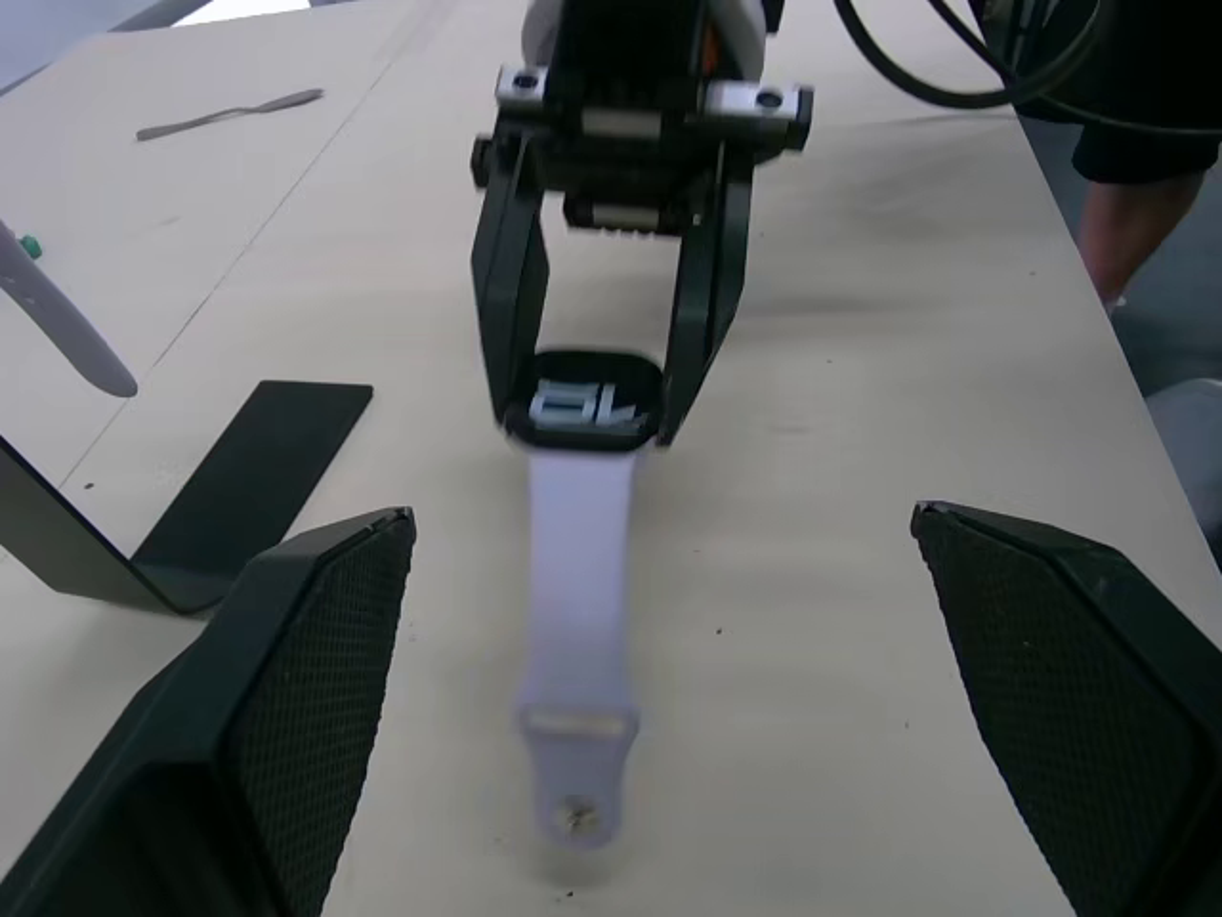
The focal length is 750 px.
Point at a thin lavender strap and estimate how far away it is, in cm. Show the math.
Location: (579, 717)
Opposite edges: (579, 453), (579, 847)
Size in the image = 847 − 453 = 394 px
Physical size ≈ 8.9 cm
Depth = focal length × physical size ÷ size in the image = 750 × 8.9 ÷ 394 = 16.9 cm
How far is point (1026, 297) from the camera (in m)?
0.300
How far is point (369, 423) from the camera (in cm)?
31.8
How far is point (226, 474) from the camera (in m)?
0.308
